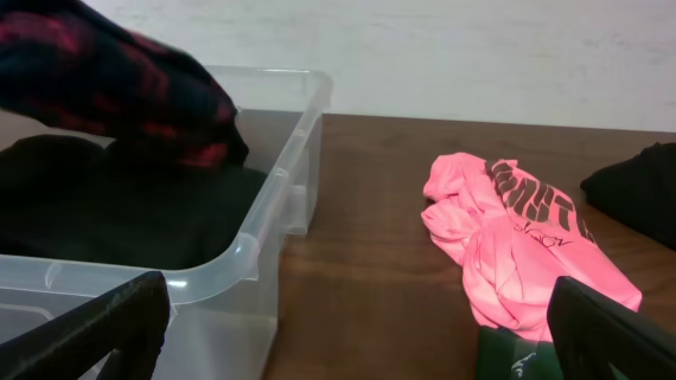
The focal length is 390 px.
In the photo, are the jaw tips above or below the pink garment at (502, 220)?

below

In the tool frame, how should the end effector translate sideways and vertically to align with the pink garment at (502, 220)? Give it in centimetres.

right 12.3 centimeters, then down 11.0 centimeters

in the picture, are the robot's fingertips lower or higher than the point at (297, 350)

higher

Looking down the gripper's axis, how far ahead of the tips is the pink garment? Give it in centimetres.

about 21.0 centimeters

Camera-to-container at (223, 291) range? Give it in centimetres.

about 14.9 centimeters

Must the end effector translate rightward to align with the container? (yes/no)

no

